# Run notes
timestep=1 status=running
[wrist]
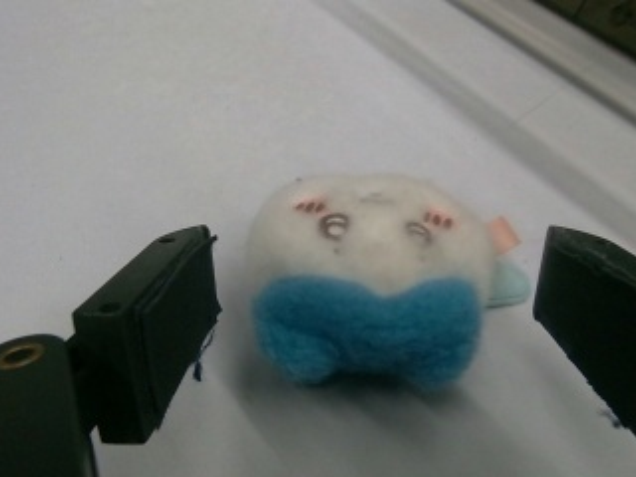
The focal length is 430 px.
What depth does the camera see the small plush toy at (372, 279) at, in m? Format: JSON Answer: {"answer_m": 0.098}
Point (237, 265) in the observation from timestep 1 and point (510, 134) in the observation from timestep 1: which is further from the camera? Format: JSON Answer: {"answer": "point (510, 134) in the observation from timestep 1"}
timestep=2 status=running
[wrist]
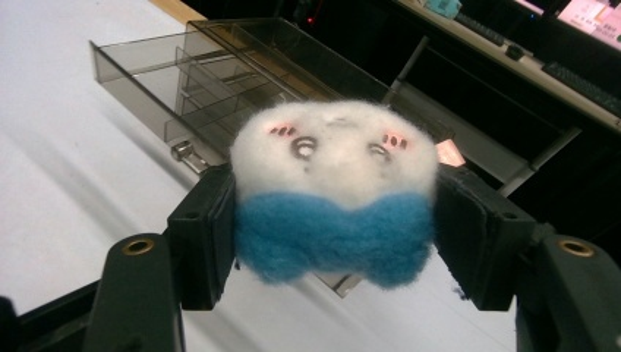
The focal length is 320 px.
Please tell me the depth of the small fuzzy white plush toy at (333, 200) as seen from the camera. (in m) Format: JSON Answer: {"answer_m": 0.078}
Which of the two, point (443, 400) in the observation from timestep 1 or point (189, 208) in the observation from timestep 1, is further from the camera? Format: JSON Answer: {"answer": "point (189, 208) in the observation from timestep 1"}
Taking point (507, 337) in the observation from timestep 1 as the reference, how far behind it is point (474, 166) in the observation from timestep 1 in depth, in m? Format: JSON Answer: {"answer_m": 0.040}
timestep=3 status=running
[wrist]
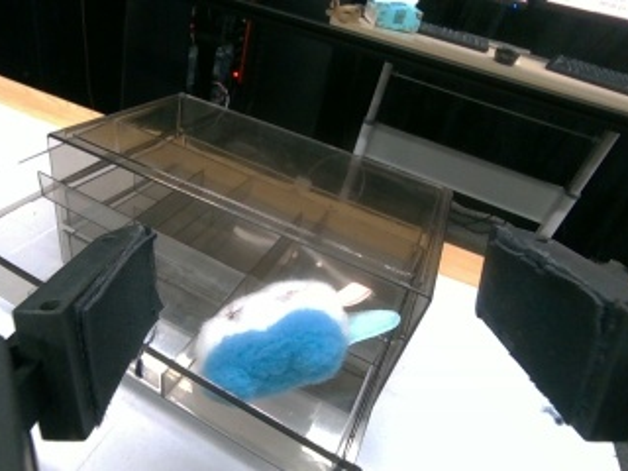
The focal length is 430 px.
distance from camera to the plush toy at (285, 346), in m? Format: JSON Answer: {"answer_m": 0.154}
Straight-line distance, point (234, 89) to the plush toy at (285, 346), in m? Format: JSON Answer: {"answer_m": 1.945}
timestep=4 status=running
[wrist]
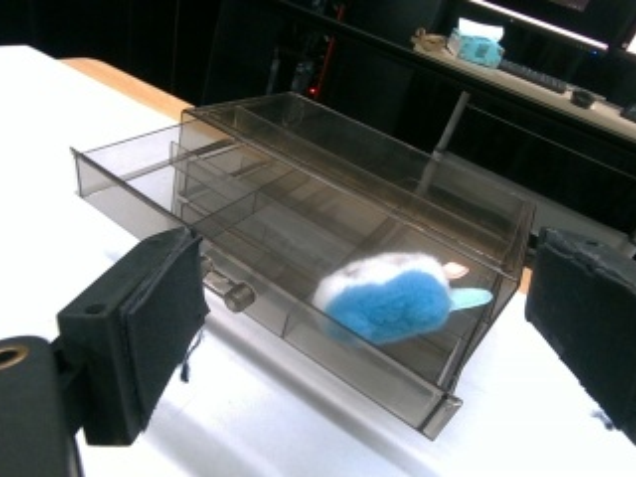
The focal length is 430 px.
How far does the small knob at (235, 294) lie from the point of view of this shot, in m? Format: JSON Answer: {"answer_m": 0.191}
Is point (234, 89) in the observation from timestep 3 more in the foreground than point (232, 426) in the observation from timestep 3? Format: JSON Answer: {"answer": false}
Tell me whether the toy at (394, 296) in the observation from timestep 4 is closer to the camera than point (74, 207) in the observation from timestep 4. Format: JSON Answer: {"answer": true}
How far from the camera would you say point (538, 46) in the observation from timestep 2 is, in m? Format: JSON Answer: {"answer_m": 1.413}
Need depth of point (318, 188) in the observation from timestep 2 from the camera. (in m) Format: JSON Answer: {"answer_m": 0.079}
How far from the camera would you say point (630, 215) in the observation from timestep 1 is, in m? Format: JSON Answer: {"answer_m": 0.158}
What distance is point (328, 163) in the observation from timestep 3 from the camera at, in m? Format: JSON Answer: {"answer_m": 0.318}
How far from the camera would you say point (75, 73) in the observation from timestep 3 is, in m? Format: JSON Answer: {"answer_m": 1.384}
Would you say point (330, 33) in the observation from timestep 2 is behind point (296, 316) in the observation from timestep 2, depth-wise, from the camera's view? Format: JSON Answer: {"answer": true}
